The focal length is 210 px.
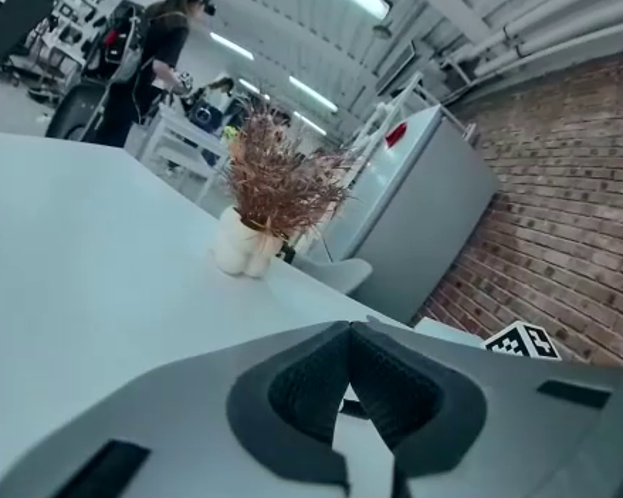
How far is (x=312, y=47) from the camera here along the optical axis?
2.634 metres

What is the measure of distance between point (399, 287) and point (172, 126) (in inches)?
66.01

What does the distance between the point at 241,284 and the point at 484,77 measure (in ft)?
7.277

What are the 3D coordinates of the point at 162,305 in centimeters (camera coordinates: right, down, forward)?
(-15.6, 6.2, 20.9)

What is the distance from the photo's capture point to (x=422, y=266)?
96.1 centimetres

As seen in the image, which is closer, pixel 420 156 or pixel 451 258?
pixel 420 156

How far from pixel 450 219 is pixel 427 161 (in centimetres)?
31.0

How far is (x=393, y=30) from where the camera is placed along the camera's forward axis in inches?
61.82

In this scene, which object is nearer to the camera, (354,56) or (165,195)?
(165,195)

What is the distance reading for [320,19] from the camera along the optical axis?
199.6 cm

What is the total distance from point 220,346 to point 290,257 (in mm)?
774

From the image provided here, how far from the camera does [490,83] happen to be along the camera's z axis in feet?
3.989

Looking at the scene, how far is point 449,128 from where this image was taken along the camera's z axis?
0.744 meters

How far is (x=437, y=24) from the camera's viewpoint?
3.820ft

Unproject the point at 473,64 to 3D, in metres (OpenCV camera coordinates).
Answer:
(1.366, -1.587, 1.121)

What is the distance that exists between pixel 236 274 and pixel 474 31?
2.308 metres

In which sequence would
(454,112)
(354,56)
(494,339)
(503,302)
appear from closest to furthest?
(494,339), (503,302), (454,112), (354,56)

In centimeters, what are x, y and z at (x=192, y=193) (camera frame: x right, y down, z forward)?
(-149.5, -64.3, 251.1)

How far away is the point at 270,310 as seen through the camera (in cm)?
31.6

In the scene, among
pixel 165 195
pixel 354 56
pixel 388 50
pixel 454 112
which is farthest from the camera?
pixel 354 56

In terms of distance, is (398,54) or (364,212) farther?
(398,54)

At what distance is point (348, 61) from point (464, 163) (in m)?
3.093

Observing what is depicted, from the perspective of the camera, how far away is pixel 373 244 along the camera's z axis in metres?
0.910
